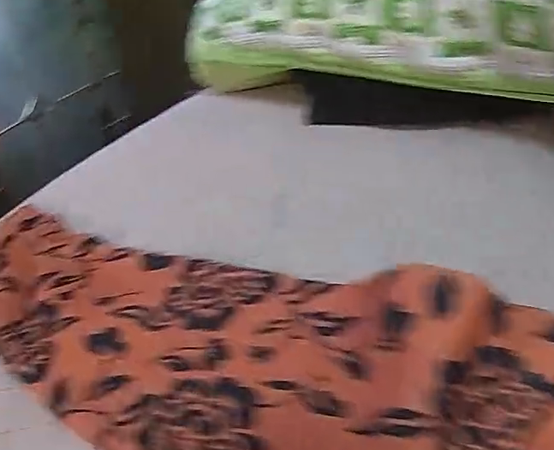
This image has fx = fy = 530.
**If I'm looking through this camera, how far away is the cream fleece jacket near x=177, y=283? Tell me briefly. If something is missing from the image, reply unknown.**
unknown

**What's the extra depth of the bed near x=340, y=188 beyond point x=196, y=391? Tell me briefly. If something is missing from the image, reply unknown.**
Close to 0.155 metres.

